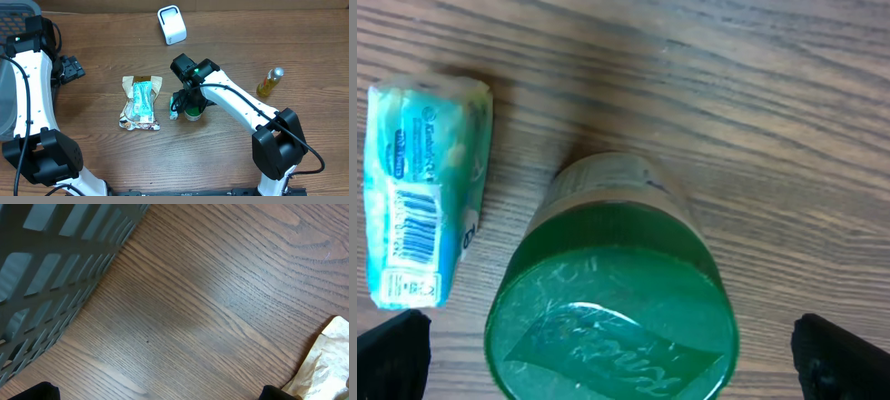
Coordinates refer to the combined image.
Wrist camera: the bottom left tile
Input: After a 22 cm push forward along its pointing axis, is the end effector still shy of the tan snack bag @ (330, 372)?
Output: nope
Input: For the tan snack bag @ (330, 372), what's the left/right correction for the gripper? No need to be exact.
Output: 20 cm to the right
